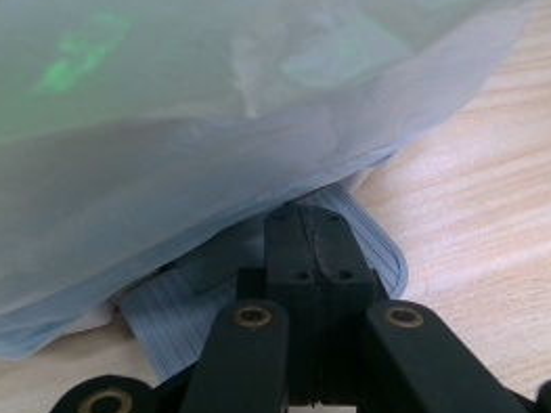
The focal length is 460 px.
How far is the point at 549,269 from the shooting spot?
0.427ft

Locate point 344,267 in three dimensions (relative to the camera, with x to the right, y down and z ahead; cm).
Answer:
(1.2, 1.1, 8.0)

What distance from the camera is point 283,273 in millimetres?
77

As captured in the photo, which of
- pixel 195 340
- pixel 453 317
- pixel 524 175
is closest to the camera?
pixel 195 340

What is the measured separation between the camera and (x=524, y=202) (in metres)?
0.146

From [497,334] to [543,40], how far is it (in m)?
0.150

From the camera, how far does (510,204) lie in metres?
0.145

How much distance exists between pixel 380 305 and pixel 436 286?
0.061 metres

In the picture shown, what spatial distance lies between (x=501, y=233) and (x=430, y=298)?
0.034 meters

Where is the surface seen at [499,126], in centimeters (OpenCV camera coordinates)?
(8.1, -2.9, 16.8)

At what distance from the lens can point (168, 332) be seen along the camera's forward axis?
0.094m

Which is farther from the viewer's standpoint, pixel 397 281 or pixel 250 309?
pixel 397 281

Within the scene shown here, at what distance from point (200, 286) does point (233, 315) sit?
0.115ft

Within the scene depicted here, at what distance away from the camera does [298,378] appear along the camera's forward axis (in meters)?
0.076

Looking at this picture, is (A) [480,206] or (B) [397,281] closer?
(B) [397,281]

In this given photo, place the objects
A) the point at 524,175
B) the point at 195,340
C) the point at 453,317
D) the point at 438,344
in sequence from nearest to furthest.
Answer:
the point at 438,344 → the point at 195,340 → the point at 453,317 → the point at 524,175

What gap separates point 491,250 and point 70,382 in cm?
12.0

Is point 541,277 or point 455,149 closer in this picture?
point 541,277

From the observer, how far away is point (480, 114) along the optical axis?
17.2cm

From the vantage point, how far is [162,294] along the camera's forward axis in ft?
0.326

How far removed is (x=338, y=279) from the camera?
0.248ft

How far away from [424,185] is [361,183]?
21mm

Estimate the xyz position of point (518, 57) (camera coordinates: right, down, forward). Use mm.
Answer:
(102, -62, 196)
